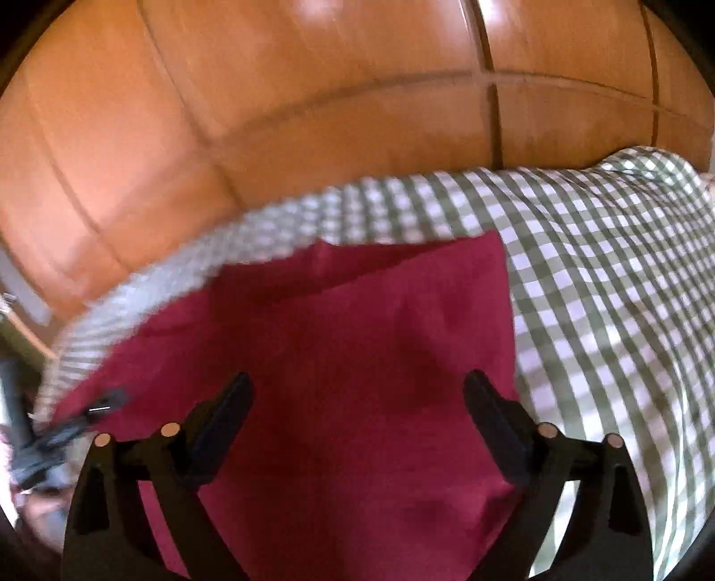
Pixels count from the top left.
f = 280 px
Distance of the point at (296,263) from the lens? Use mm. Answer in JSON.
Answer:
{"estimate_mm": 254}
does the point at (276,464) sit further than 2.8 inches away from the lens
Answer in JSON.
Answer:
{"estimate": true}
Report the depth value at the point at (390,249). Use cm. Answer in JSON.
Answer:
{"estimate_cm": 23.0}
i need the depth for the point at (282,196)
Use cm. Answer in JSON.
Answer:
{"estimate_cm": 37.0}
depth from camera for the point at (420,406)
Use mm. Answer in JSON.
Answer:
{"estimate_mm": 140}
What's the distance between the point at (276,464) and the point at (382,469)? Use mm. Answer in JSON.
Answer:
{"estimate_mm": 64}
